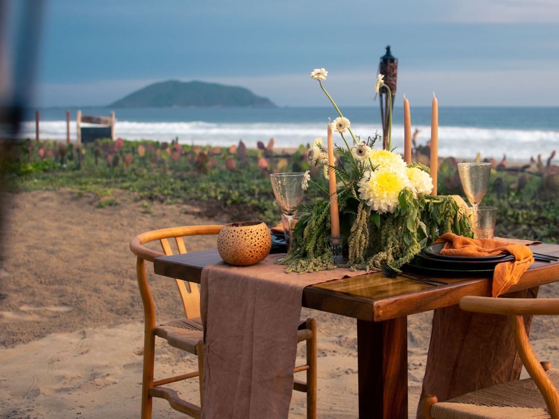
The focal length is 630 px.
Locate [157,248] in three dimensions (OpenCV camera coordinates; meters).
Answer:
(-1.14, 0.36, 5.83)

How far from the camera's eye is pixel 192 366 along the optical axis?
3.46 m

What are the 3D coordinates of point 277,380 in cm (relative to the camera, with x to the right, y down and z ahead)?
(-1, 49, 178)

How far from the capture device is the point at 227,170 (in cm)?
937

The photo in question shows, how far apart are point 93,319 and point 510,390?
3.04 meters

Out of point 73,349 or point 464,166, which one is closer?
point 464,166

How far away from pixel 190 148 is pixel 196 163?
2049mm

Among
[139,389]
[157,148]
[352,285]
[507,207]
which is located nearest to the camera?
[352,285]

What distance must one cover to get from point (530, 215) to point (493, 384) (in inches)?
168

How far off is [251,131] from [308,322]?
31055 mm

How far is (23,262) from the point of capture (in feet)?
17.6

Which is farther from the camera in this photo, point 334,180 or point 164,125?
point 164,125

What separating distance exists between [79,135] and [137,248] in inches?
541

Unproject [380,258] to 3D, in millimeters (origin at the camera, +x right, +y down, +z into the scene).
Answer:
(302, 145, 1866)

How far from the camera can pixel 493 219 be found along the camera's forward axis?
6.91 ft

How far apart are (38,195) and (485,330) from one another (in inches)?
266

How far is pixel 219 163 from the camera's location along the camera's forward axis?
9922mm

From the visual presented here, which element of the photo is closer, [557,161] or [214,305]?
[214,305]

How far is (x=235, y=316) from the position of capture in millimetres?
1885

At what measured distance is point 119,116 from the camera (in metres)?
57.3

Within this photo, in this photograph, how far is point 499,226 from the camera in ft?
20.0

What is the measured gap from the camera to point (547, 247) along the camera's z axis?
7.13ft

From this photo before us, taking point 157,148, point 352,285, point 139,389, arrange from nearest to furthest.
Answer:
point 352,285
point 139,389
point 157,148
